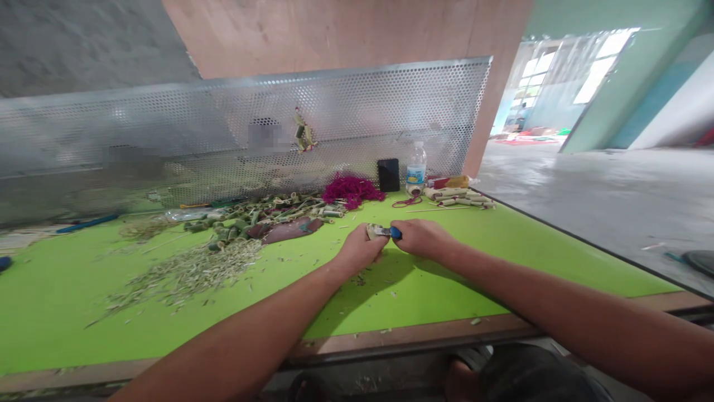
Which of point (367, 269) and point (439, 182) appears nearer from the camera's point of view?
point (367, 269)

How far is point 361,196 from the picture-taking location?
66.9cm

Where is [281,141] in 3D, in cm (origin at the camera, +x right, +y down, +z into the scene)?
(-52.9, -57.1, 125.9)

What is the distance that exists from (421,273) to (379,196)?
1.288ft

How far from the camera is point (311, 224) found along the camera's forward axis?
511 millimetres

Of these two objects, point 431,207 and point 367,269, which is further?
point 431,207

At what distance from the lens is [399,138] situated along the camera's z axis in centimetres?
63.6

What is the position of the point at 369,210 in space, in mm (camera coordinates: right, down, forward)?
(49, 41, 592)

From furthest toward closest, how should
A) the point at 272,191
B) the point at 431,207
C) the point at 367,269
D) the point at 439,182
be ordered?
1. the point at 272,191
2. the point at 439,182
3. the point at 431,207
4. the point at 367,269

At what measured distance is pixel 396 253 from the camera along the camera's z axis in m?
0.386

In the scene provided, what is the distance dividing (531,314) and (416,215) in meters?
0.347

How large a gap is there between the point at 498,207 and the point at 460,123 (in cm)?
39.6

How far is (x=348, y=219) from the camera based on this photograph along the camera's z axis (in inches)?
21.64

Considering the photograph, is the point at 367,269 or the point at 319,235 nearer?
the point at 367,269

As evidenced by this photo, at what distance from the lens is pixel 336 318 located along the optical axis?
0.863ft

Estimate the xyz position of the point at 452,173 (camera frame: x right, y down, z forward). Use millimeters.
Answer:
(396, -151, 716)

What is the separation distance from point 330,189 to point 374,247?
403mm

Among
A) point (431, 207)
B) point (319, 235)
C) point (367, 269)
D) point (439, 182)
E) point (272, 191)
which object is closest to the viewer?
point (367, 269)

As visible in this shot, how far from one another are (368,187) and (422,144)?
10.69 inches

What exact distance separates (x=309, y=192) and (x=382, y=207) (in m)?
0.331

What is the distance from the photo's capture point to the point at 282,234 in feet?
1.641

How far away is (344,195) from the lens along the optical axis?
64.1cm

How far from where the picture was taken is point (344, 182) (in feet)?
2.139
